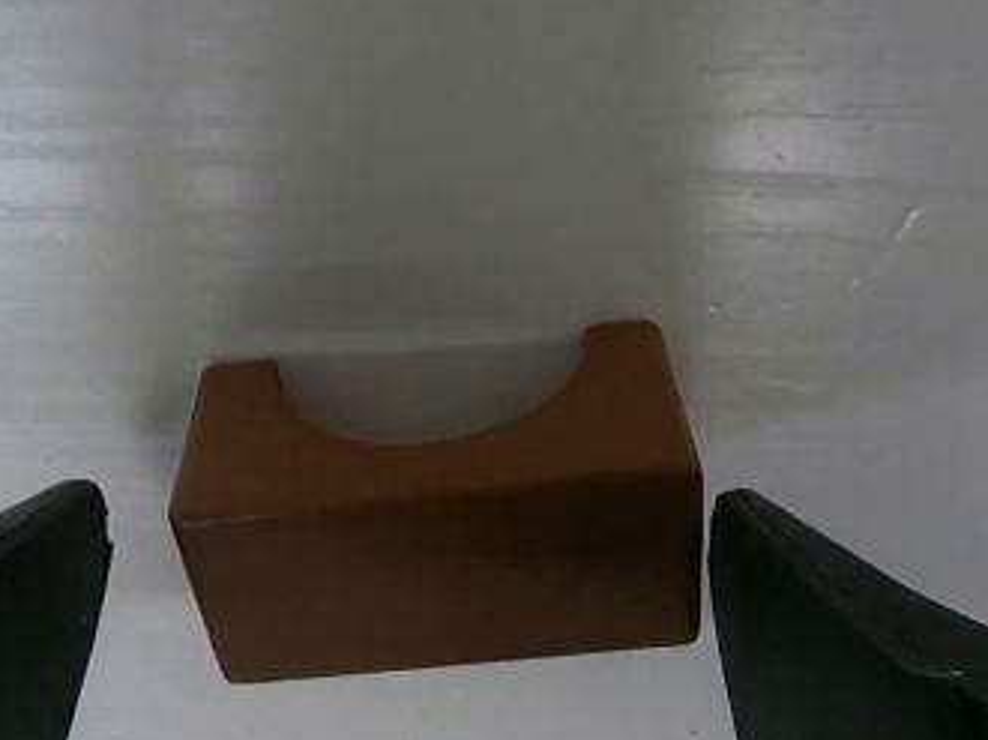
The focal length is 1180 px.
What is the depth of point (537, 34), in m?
0.128
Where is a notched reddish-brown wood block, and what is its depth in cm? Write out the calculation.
Pixel: (546, 534)
Edge pixels: (175, 530), (699, 478)
Apparent span = √((699 − 175)² + (530 − 478)²) = 527 px
Actual span ≈ 5.9 cm
Depth = focal length × actual span ÷ apparent span = 1180 × 5.9 ÷ 527 = 13.2 cm
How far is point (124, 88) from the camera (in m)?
0.131
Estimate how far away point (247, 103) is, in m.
0.133
